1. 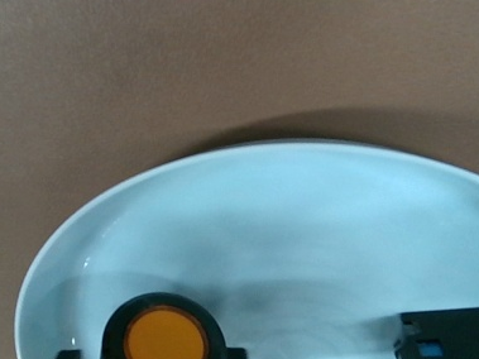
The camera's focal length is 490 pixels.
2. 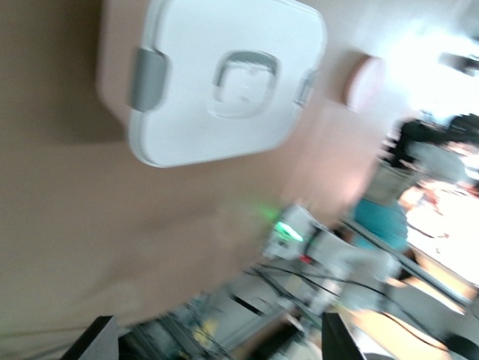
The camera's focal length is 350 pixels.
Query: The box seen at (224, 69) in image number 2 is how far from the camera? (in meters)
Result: 0.442 meters
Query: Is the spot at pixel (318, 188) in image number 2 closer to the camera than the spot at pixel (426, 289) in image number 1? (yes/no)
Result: No
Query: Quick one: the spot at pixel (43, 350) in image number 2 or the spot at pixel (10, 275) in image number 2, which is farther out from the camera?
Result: The spot at pixel (43, 350) in image number 2
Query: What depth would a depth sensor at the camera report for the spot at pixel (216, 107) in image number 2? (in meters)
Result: 0.467 meters
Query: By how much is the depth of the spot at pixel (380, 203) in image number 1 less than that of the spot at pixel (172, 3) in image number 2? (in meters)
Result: 0.219 meters
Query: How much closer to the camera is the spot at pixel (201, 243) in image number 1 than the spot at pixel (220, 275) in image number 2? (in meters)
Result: 0.973 meters
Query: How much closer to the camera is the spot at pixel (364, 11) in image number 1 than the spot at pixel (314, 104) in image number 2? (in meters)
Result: 0.853 meters
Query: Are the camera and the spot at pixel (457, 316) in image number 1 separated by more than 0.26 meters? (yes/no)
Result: No
